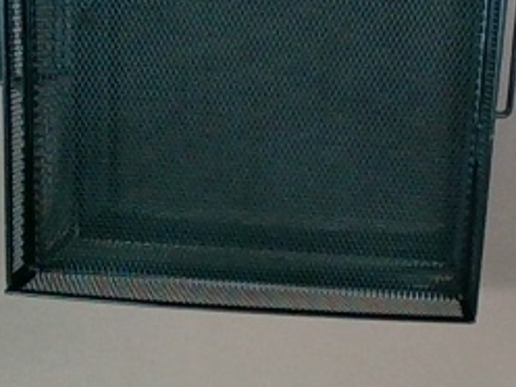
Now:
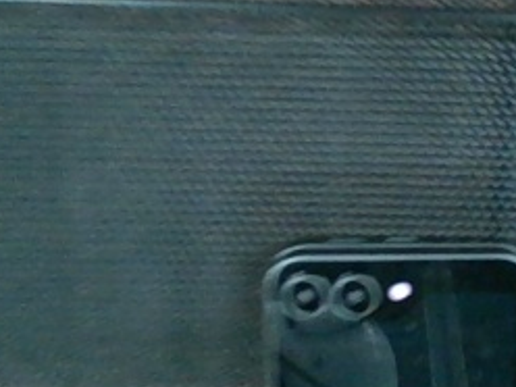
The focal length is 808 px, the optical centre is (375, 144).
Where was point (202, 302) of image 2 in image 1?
[261, 142]
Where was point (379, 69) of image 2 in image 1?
out of view
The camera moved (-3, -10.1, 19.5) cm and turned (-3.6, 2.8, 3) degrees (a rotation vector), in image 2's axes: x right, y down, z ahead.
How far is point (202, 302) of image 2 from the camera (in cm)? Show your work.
Same point in image 1: (261, 142)
Lens distortion: small
With the camera's turn undone = (261, 142) rotated by (3.6, -2.8, -3) degrees = (219, 98)
Shift in y = 98 - 302 = -204 px
Pixels from centre = 98 - 144 = -46 px
Depth = (focal length * move down - pixels from centre * move ahead) / shift = (808 * (-10.1) - (-46) * 19.5) / (-204) = (-8160.8 - (-897)) / (-204) = -7263.8 / (-204) = 35.6 cm
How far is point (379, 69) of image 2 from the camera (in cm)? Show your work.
Same point in image 1: out of view, so can't triangulate
Estimated depth: about 33.7 cm
